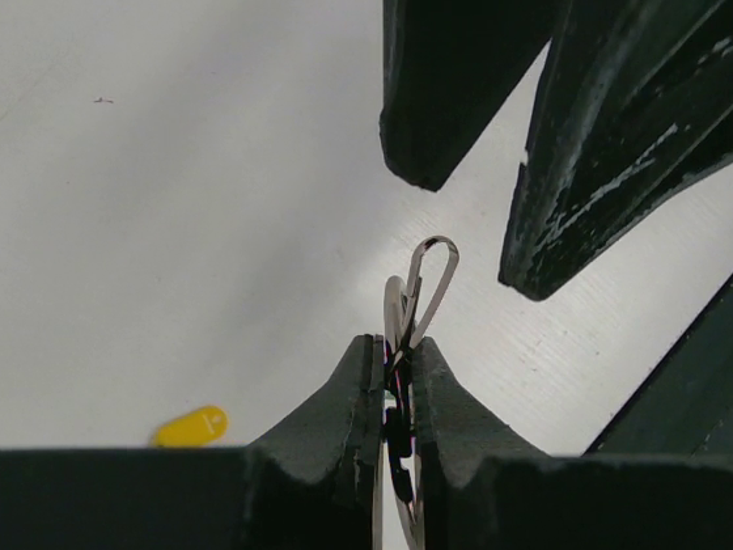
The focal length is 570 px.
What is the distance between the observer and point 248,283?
388 mm

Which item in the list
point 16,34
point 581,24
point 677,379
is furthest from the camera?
point 677,379

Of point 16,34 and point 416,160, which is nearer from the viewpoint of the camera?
point 416,160

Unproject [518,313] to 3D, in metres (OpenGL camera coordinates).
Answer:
(0.109, -0.028, -0.399)

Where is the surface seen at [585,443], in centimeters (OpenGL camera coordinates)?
(16.0, -12.3, -40.2)

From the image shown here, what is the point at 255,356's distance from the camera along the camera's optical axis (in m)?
0.389

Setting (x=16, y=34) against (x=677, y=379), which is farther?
(x=677, y=379)

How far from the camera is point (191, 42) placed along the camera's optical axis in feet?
1.261

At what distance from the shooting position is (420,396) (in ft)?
0.320

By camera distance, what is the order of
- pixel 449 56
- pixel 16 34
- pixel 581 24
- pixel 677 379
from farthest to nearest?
pixel 677 379
pixel 16 34
pixel 449 56
pixel 581 24

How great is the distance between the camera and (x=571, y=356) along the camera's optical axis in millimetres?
401

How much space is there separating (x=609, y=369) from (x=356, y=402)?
0.359 m

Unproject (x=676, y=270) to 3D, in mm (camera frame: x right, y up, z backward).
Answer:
(230, 3, -404)

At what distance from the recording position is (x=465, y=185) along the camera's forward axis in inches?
15.58

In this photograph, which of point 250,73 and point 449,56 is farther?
point 250,73

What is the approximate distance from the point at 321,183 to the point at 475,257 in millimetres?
118

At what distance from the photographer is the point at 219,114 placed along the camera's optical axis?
0.386 metres

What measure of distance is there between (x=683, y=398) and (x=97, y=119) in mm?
456

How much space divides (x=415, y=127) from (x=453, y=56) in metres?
0.016

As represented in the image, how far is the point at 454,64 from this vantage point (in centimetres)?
11.4

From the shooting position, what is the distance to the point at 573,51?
0.235ft

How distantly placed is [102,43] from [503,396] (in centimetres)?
35.9
